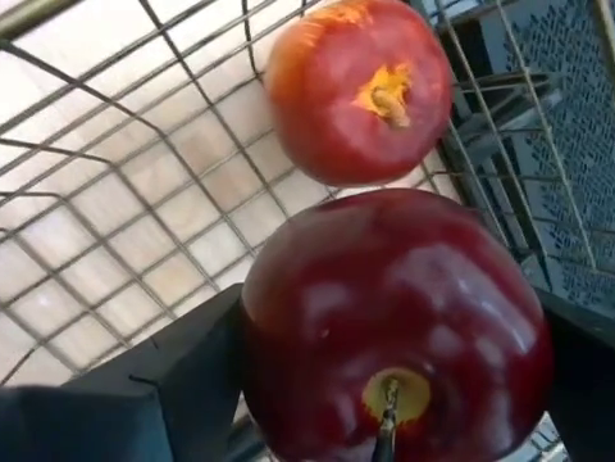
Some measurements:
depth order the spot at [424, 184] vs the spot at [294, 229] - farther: The spot at [424, 184]
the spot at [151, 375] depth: 0.06 metres
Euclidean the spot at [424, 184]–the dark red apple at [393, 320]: 0.19 metres
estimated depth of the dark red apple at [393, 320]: 0.07 metres
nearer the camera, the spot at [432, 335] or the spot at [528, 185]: The spot at [432, 335]
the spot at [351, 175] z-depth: 0.16 metres
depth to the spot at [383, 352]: 0.07 metres
